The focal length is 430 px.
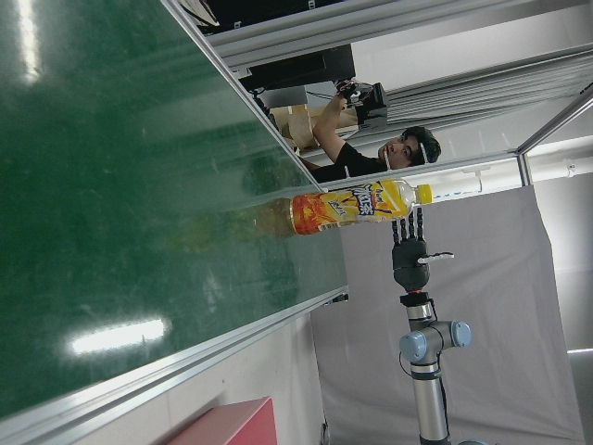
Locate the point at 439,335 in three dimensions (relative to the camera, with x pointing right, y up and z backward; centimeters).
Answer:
(40.3, -32.1, -121.5)

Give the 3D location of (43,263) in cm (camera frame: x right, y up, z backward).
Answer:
(-9.7, -1.6, -16.3)

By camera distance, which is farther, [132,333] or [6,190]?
[132,333]

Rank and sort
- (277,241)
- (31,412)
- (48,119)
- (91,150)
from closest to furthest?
(31,412), (48,119), (91,150), (277,241)

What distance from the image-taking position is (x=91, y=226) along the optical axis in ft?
0.64

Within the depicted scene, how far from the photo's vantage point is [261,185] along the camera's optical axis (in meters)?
0.53

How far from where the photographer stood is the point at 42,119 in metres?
0.17

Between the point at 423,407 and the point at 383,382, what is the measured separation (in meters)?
0.50

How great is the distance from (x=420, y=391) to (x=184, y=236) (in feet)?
3.53

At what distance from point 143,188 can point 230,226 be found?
144 millimetres

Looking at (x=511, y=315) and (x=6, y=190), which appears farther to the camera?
(x=511, y=315)

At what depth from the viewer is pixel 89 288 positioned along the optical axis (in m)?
0.19

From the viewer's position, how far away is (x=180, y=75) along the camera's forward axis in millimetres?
325

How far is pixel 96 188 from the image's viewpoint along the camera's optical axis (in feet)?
0.66

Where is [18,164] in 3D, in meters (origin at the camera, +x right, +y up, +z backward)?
(-0.104, 0.022, -0.159)

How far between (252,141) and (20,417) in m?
0.41

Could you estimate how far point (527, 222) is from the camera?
1.59 m

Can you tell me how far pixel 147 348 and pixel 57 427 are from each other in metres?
0.06

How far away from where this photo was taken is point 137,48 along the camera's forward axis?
26.4 cm

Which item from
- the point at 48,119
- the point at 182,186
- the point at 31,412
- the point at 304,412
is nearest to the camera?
the point at 31,412

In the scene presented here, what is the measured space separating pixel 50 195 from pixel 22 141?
0.02 m

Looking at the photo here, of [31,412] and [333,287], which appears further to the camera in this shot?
[333,287]

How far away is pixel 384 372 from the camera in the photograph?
5.422 ft
